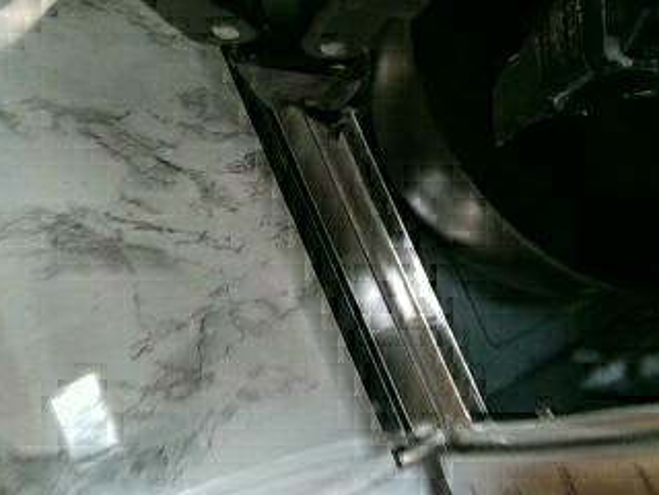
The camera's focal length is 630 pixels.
How far from the camera would you say point (106, 359) is?
A) 23.2 centimetres B) 6.7 centimetres C) 12.5 centimetres D) 3.6 centimetres
A) 23.2 centimetres
How far from the camera would you say point (491, 407) is?
A) 71.7 centimetres B) 42.1 centimetres C) 24.7 centimetres
C) 24.7 centimetres
How far from the camera would you say point (56, 93) is?
A) 37.4 centimetres B) 16.6 centimetres C) 24.9 centimetres D) 56.2 centimetres
C) 24.9 centimetres
How far from the camera would you say point (435, 430) is?
A) 24.2 centimetres B) 13.4 centimetres
A) 24.2 centimetres
How far from the camera would you say point (382, 258) is?
A) 13.4 centimetres B) 24.4 centimetres
B) 24.4 centimetres
How far from the camera would you say point (443, 423) is?
A) 12.5 centimetres B) 24.2 centimetres
B) 24.2 centimetres
Estimate depth: point (487, 357).
A) 41.6 centimetres B) 64.5 centimetres C) 26.8 centimetres
C) 26.8 centimetres
